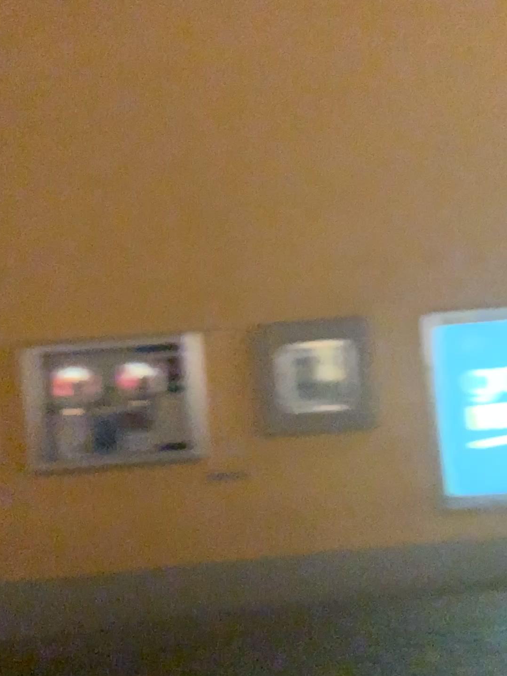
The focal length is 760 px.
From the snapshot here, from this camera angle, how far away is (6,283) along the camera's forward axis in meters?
4.75

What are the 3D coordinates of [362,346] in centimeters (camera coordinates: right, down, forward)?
(69, 6, 487)

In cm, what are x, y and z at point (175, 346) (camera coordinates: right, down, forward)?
(-49, 5, 479)

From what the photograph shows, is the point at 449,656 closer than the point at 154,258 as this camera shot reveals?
Yes

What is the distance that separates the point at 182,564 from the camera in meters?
4.78

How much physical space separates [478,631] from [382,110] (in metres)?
3.23

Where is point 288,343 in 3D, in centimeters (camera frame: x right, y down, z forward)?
(22, 3, 484)

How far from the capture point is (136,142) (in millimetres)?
4840

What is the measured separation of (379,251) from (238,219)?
0.93 meters

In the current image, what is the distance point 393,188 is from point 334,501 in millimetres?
2054

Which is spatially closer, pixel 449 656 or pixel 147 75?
pixel 449 656

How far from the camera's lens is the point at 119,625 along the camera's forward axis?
15.0 ft

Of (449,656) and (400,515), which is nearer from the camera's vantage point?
(449,656)

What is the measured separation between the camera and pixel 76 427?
15.6 feet

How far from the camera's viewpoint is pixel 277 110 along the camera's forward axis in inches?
194

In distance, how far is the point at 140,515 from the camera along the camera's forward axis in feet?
15.6

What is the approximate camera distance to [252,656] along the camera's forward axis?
398 centimetres

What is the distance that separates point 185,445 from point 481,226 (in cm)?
236

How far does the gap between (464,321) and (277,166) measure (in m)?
1.56

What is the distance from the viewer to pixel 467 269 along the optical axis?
16.2ft

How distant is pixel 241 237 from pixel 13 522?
7.49ft
